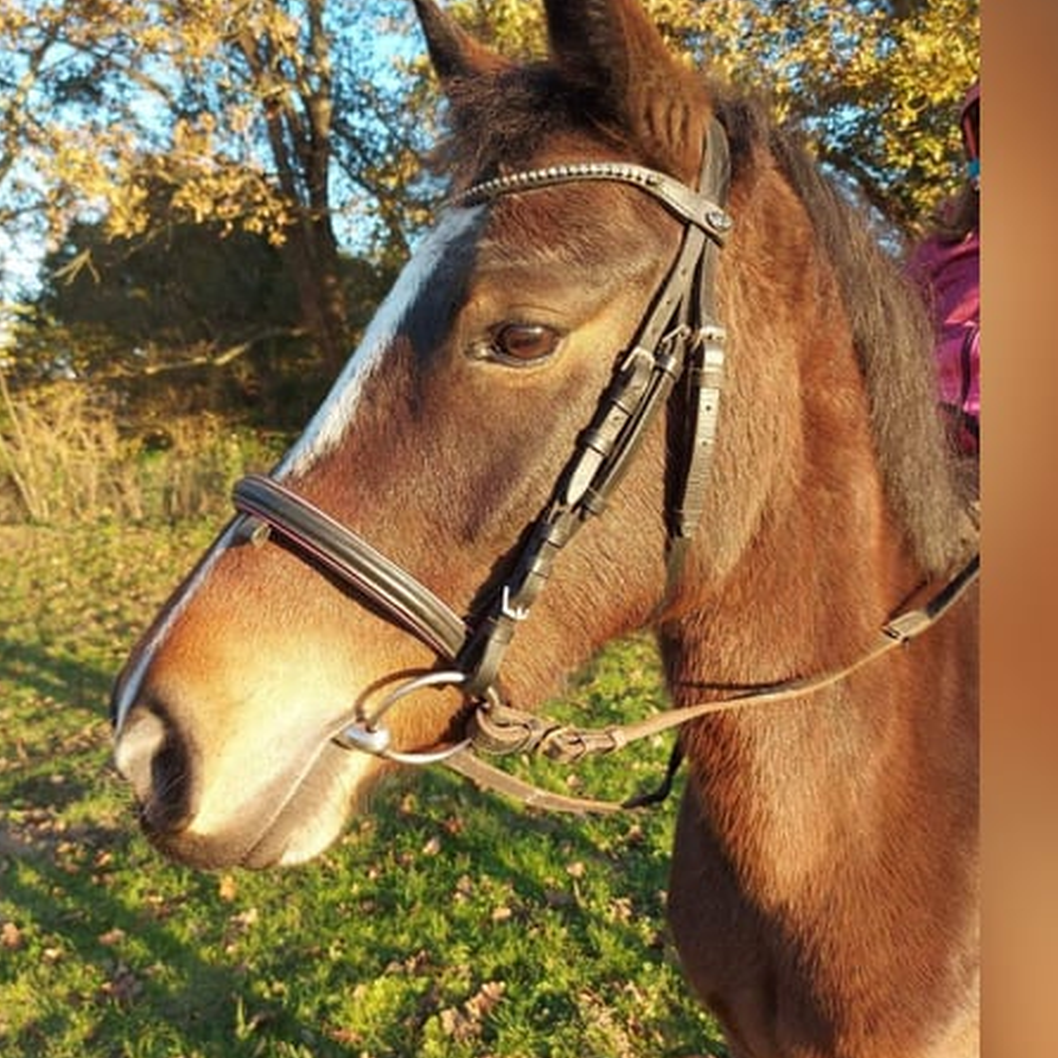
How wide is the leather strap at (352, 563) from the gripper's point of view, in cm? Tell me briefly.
Best guess: 2.5 cm.
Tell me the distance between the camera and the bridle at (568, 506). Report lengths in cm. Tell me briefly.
Estimated at 67.2 cm.
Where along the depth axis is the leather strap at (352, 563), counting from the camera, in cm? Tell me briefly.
65.9 cm, roughly.
